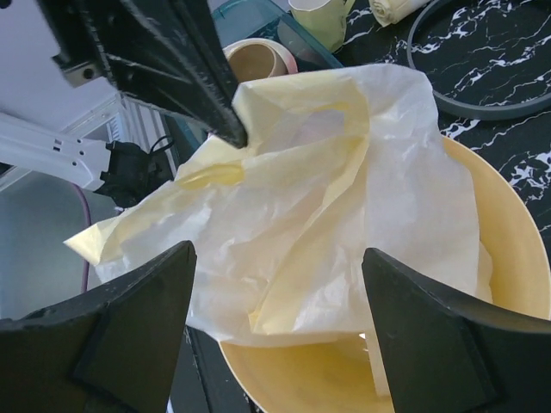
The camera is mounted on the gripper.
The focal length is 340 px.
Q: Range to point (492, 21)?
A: 51.9 cm.
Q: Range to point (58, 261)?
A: 67.2 cm.
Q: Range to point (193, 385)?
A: 49.8 cm.
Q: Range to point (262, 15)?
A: 63.8 cm.
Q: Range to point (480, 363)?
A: 6.1 cm.
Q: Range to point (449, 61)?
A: 52.2 cm.
